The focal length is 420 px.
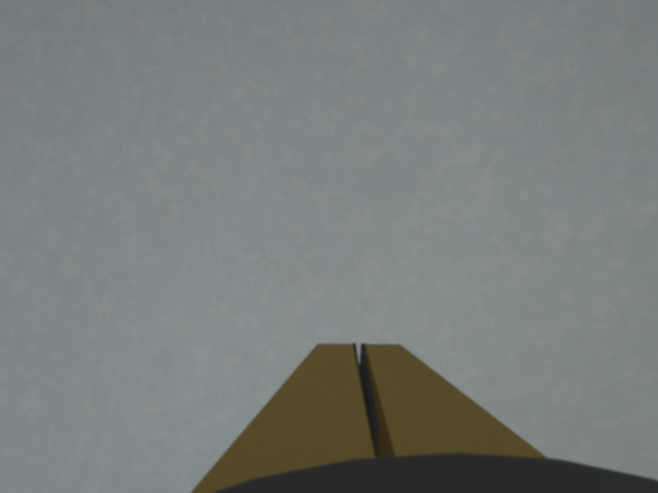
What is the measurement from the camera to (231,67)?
17.4 cm

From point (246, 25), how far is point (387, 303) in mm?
130

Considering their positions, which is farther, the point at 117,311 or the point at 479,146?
the point at 117,311

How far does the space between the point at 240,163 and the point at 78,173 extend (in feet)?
0.270

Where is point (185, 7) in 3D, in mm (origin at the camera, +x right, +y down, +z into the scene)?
(-60, -100, 173)

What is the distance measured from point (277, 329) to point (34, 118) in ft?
0.501

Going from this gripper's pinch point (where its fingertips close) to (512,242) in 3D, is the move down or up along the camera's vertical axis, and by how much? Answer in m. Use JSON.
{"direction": "up", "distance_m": 0.032}

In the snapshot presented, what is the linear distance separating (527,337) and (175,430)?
0.178 m

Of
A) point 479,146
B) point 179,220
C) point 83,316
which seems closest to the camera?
point 479,146

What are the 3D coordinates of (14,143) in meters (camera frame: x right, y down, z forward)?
(-0.153, -0.050, 0.202)

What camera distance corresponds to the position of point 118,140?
191 millimetres

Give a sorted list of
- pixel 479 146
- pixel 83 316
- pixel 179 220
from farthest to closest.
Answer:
pixel 83 316, pixel 179 220, pixel 479 146

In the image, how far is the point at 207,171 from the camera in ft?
0.608

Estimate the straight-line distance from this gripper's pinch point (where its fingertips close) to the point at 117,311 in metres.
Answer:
0.158

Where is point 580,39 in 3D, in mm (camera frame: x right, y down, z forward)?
(90, -74, 148)

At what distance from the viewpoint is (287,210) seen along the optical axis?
0.596ft

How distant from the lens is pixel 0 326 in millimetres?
226

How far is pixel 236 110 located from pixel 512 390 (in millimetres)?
168

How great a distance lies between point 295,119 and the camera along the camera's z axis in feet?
0.569

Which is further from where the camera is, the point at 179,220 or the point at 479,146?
the point at 179,220

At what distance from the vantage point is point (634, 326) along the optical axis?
0.535 feet

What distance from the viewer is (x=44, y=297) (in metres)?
0.216

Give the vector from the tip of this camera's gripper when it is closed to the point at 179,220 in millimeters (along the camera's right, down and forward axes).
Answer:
(-76, -42, 93)

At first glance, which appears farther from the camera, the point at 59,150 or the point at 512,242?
the point at 59,150

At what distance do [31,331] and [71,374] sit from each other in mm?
32

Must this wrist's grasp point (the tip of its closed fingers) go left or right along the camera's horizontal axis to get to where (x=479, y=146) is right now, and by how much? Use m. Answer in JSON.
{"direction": "right", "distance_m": 0.052}

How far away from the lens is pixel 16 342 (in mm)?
226
